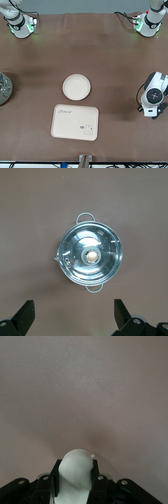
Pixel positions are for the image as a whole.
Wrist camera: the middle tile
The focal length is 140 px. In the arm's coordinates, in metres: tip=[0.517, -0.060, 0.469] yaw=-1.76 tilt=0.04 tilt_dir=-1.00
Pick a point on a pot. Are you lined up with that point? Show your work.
Pot: pixel (90, 255)
Spot straight below the gripper: (77, 258)
Offset right in the picture ≈ 0.046 m
Offset up in the picture ≈ 0.022 m
Picture right, in the arm's axes = (cos(yaw), sin(yaw)) = (cos(-1.76), sin(-1.76)) = (-0.188, -0.982)
Picture up, in the arm's axes = (-sin(yaw), cos(yaw)) = (0.982, -0.188)
Move = offset right * picture right + offset up * picture up = 0.046 * (-0.188, -0.982) + 0.022 * (0.982, -0.188) = (0.013, -0.049) m
Target = tip + move = (0.517, -0.060) + (0.013, -0.049) = (0.530, -0.109) m
Distance to move = sqrt(0.013^2 + (-0.049)^2) = 0.051 m
Lined up (within 0.02 m)? 0.051 >= 0.02, so no
